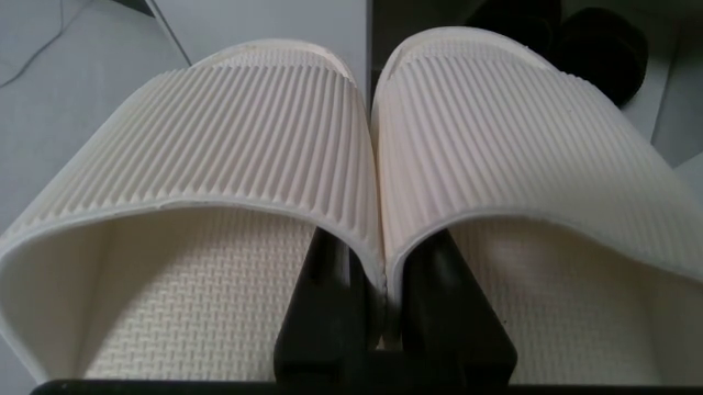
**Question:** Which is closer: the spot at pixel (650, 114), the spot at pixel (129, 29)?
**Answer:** It looks like the spot at pixel (650, 114) is nearer.

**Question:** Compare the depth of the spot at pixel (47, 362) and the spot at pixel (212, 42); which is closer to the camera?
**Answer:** The spot at pixel (47, 362) is closer to the camera.

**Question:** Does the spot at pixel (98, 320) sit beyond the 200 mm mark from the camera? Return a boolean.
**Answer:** false

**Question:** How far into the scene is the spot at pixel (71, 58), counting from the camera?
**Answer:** 1207 mm.

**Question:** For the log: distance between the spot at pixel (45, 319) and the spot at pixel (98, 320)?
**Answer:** I get 14 mm.

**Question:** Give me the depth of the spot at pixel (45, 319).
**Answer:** About 108 mm from the camera.

